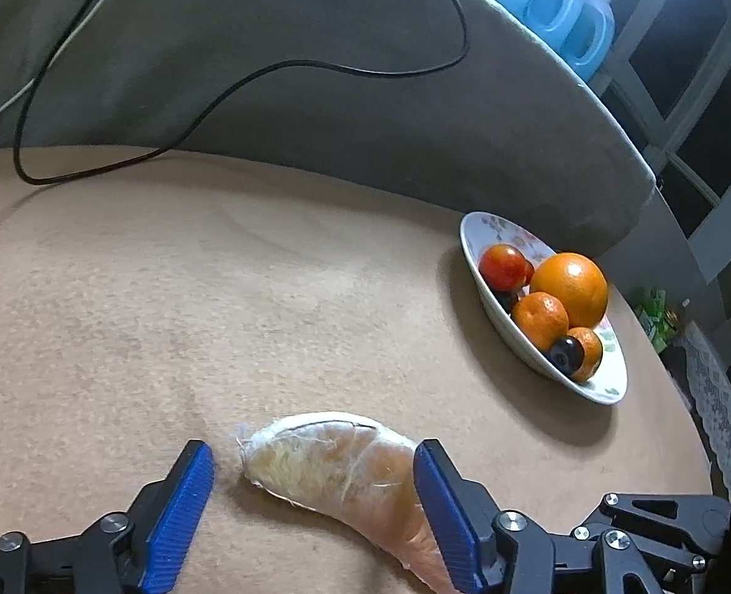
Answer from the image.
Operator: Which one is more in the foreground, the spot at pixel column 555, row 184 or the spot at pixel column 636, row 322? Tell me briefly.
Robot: It's the spot at pixel column 555, row 184.
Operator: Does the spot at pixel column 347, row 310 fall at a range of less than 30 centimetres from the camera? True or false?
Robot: True
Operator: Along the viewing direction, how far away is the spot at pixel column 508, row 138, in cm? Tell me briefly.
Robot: Depth: 30.2 centimetres.
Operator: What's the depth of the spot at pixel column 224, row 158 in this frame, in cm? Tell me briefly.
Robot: Roughly 23.5 centimetres.
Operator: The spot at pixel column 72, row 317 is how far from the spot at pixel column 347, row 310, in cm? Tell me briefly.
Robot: Roughly 12.5 centimetres.
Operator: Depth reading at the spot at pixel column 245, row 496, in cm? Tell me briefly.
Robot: Around 10.5 centimetres.
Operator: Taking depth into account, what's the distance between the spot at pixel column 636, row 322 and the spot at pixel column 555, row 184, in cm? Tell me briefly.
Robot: Roughly 24.9 centimetres in a straight line.
